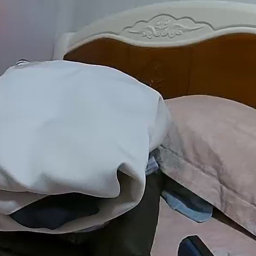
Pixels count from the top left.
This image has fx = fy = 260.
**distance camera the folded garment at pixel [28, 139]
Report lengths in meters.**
0.177 m

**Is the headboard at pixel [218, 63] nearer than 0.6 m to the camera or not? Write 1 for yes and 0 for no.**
0

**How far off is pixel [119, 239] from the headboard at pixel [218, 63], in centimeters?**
71.9 cm

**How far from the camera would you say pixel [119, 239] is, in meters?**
0.215 m

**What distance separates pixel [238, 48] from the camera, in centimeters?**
74.2 cm

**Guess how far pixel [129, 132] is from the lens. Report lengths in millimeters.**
193 mm

